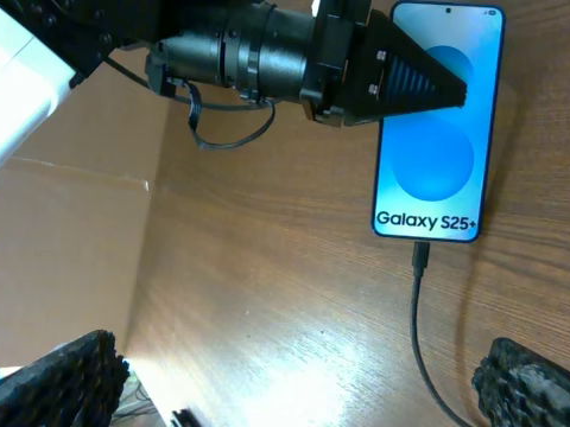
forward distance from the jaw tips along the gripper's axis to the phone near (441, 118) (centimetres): 19.0
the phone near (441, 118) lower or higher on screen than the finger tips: higher
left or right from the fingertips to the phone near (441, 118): right
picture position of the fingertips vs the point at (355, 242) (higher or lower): lower
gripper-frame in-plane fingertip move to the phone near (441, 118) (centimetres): right by 9.1; up by 2.2
